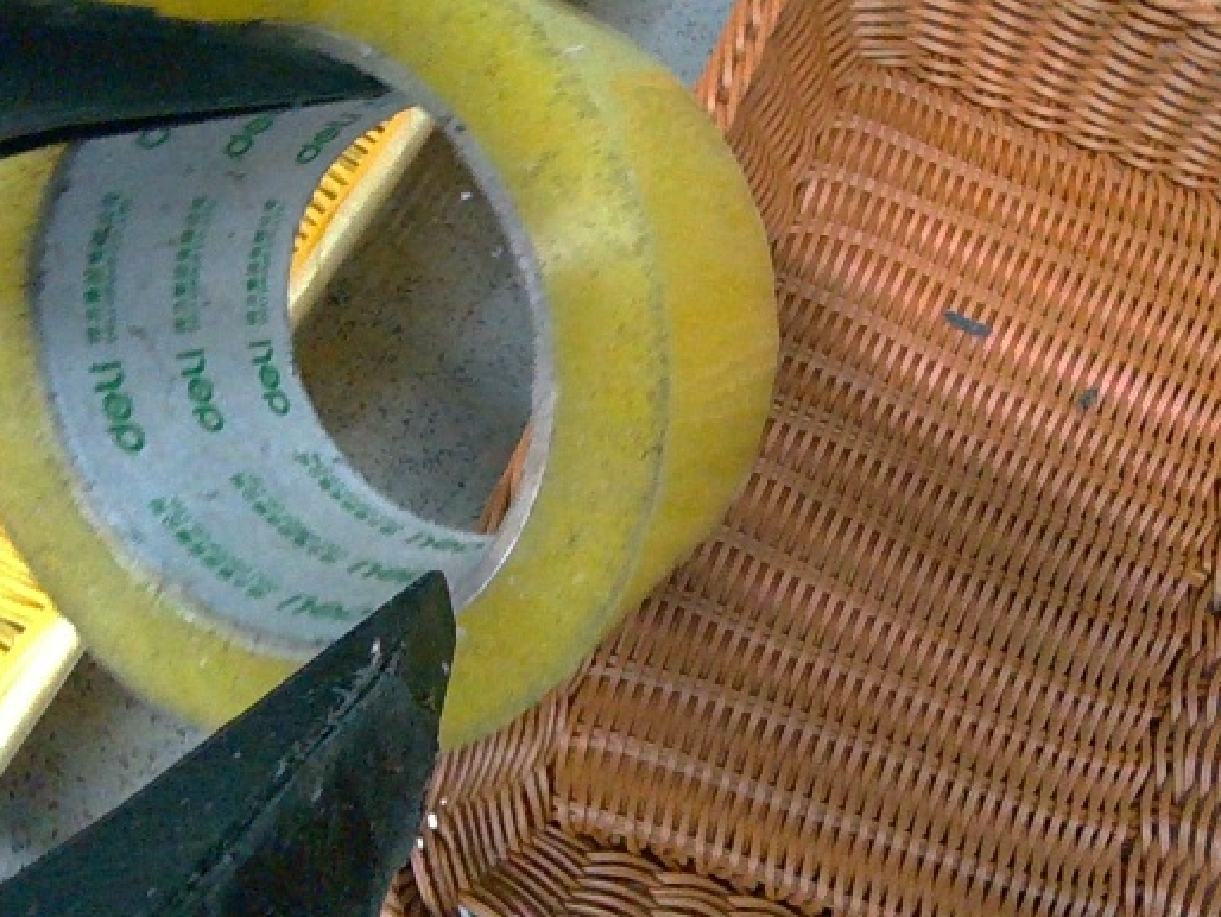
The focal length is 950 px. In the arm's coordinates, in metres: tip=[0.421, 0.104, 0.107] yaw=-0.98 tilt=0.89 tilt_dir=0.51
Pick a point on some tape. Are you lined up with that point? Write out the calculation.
Tape: at (169, 485)
Going straight down, the gripper lands at: (703, 687)
Offset right in the picture ~ -0.090 m
Offset up in the picture ~ 0.020 m
Picture right, in the arm's axes = (cos(yaw), sin(yaw)) = (cos(-0.98), sin(-0.98)) = (0.557, -0.830)
Picture up, in the arm's axes = (-sin(yaw), cos(yaw)) = (0.830, 0.557)
Move = offset right * picture right + offset up * picture up = -0.090 * (0.557, -0.830) + 0.020 * (0.830, 0.557) = (-0.034, 0.086) m
Target = tip + move = (0.421, 0.104) + (-0.034, 0.086) = (0.387, 0.190) m
Length of the move = sqrt((-0.034)**2 + 0.086**2) = 0.092 m
Lined up (within 0.02 m)? 0.092 >= 0.02, so no
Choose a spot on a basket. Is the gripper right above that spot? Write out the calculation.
Basket: at (1141, 255)
Going straight down, the gripper lands at: (703, 687)
Offset right in the picture ~ 0.149 m
Offset up in the picture ~ 0.147 m
Picture right, in the arm's axes = (cos(yaw), sin(yaw)) = (cos(-0.98), sin(-0.98)) = (0.557, -0.830)
Picture up, in the arm's axes = (-sin(yaw), cos(yaw)) = (0.830, 0.557)
Move = offset right * picture right + offset up * picture up = 0.149 * (0.557, -0.830) + 0.147 * (0.830, 0.557) = (0.205, -0.042) m
Target = tip + move = (0.421, 0.104) + (0.205, -0.042) = (0.626, 0.062) m
Length of the move = sqrt(0.205**2 + (-0.042)**2) = 0.209 m
Lined up (within 0.02 m)? 0.209 >= 0.02, so no
